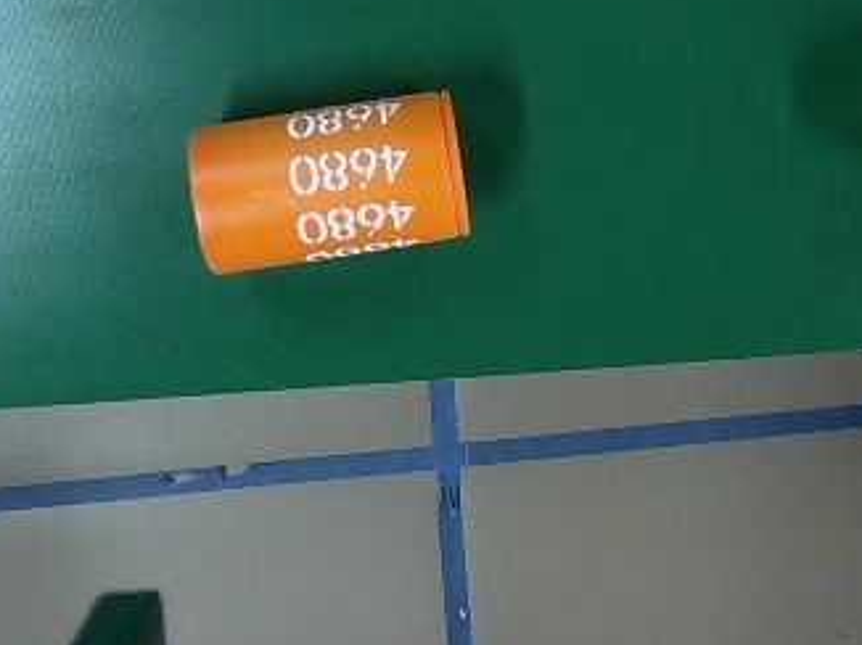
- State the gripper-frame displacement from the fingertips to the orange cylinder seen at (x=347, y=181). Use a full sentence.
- Getting the fingertips onto the orange cylinder seen at (x=347, y=181) requires moving 4.0 cm left, 3.1 cm up and 21.0 cm forward.
